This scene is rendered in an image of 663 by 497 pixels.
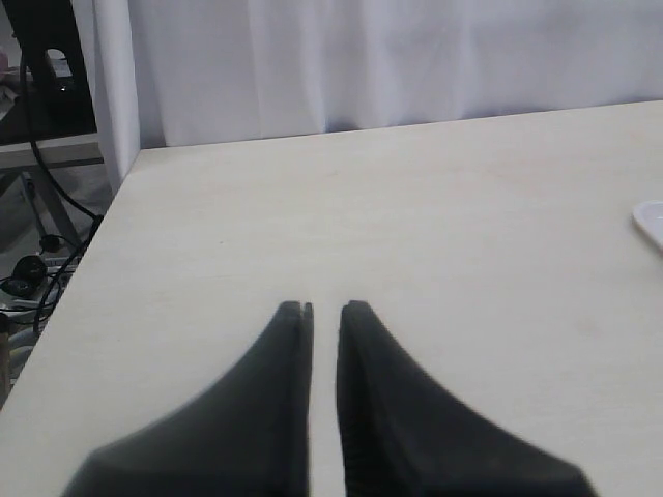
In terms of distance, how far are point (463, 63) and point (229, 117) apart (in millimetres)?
305

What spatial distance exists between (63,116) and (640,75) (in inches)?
32.11

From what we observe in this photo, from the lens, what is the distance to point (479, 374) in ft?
1.09

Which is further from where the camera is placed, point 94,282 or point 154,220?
point 154,220

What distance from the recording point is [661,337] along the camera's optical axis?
35.0 cm

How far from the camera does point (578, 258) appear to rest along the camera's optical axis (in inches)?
16.76

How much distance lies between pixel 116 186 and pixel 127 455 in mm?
612

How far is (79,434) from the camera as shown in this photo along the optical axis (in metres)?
0.32

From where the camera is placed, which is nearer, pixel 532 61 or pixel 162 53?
pixel 162 53

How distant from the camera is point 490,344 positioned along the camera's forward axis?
0.35 metres

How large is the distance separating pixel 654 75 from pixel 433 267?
49.6cm

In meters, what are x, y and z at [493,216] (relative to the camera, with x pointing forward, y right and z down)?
(0.485, 0.156, -0.008)

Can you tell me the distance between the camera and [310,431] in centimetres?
30.6

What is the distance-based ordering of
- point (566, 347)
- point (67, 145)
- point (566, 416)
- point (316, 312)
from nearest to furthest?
1. point (566, 416)
2. point (566, 347)
3. point (316, 312)
4. point (67, 145)

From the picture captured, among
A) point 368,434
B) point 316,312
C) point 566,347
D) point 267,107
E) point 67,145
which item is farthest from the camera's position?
point 67,145

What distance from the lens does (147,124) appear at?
64.2 cm

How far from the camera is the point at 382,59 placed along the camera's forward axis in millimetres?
629

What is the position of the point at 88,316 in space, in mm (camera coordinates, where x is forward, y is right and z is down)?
(403, -188, 71)

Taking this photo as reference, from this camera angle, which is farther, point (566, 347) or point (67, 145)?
point (67, 145)

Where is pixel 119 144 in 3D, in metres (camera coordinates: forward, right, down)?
(0.599, -0.244, -0.095)

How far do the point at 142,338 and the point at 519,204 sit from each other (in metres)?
0.36

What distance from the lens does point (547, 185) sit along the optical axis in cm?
52.6
